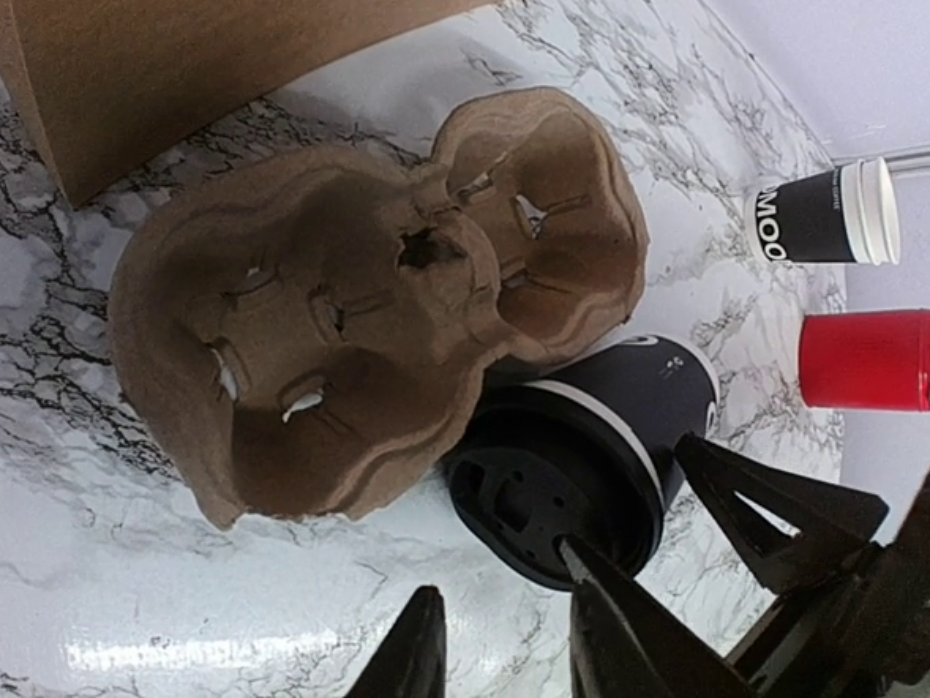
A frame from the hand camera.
1. A cursor meant for the cup was placed on the brown cardboard carrier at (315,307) by mistake. Which direction, as seen in this photo, corrects it: left or right?
right
2. To shrink the gap between the cup and the brown cardboard carrier, which way in the picture should the cup be slid, left or right?
left
3. Would the brown cardboard carrier need a longer hook than the cup to pull it in to the camera?
no
